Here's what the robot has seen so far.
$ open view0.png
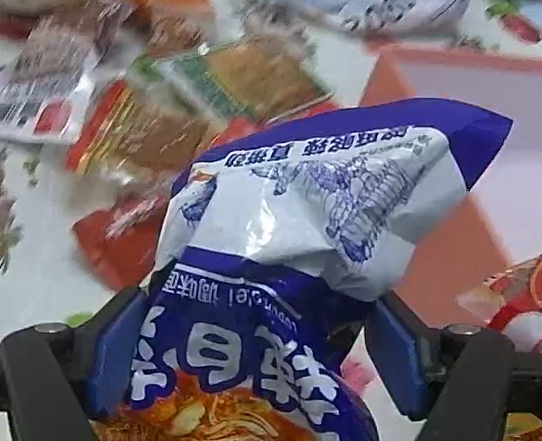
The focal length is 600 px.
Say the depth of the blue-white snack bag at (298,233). 13.2 cm
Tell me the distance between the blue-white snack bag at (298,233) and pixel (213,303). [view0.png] 2.4 cm
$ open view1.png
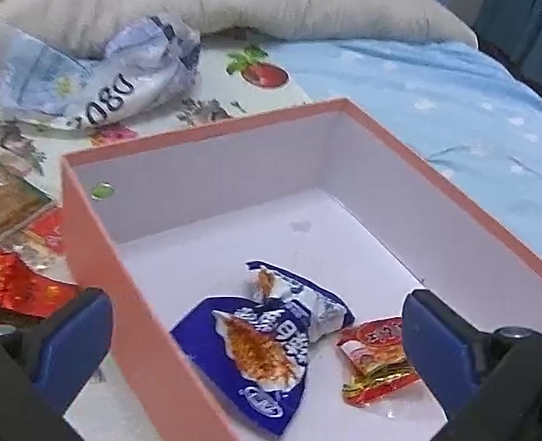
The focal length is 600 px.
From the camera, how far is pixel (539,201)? 76.0 cm
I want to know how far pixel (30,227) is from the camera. 54.0 cm
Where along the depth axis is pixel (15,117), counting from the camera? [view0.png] 44.3 cm
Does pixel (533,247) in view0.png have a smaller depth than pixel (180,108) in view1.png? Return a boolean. true
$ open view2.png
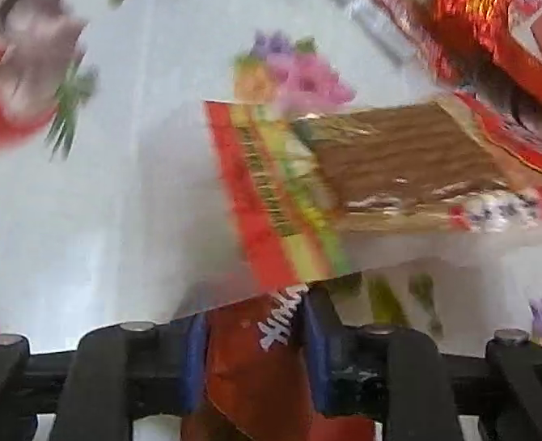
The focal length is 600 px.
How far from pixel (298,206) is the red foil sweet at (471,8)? 18.9 cm
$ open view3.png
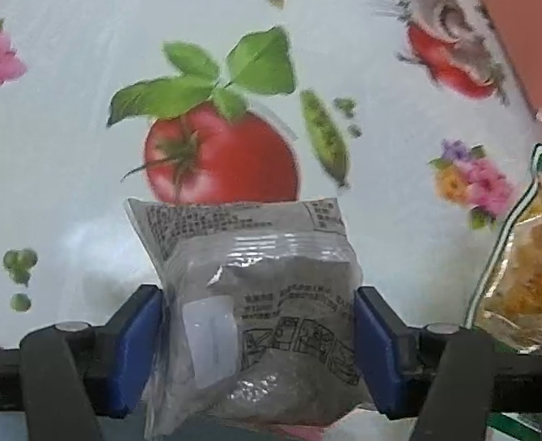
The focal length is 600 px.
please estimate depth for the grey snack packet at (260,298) 14.3 cm
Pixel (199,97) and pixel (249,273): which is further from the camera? pixel (199,97)
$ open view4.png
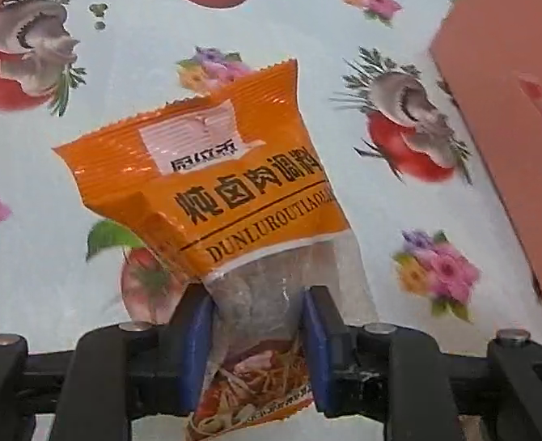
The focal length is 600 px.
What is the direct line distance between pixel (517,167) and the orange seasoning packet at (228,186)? 27.5 cm
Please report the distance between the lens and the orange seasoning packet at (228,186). 15.2 cm
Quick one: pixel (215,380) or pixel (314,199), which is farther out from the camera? pixel (314,199)
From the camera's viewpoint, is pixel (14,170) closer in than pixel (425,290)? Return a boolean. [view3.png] true
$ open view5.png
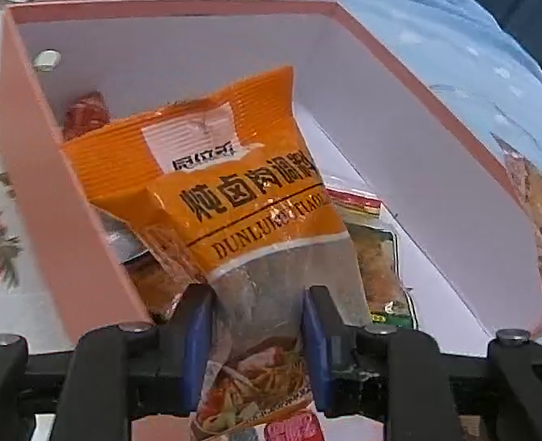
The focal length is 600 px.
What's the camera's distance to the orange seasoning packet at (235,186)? 15.0 cm
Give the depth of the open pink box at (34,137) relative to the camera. 32.8 cm
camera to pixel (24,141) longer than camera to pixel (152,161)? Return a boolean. true
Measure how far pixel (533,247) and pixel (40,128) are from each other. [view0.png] 43.0 cm
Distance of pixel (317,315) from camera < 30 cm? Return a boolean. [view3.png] true
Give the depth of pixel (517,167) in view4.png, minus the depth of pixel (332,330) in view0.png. 23.2 cm
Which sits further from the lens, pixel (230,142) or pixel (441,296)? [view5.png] pixel (441,296)
